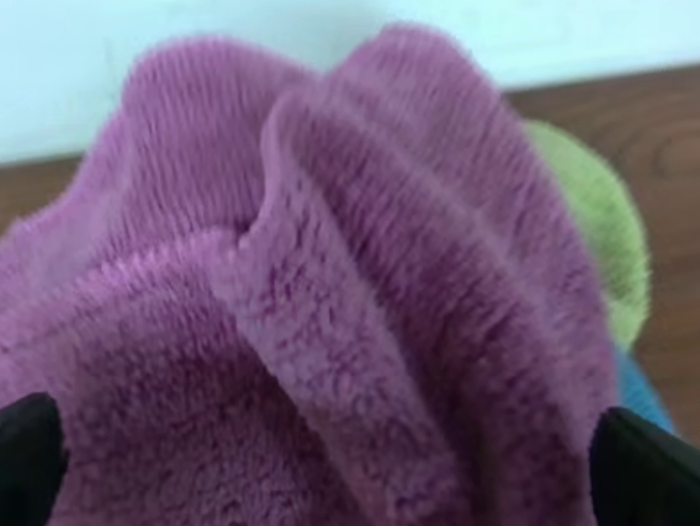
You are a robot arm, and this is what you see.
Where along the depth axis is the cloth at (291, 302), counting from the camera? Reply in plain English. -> The depth is 97 mm.
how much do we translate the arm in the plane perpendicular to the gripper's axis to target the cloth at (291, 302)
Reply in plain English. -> The offset is 5 mm left and 21 mm up.
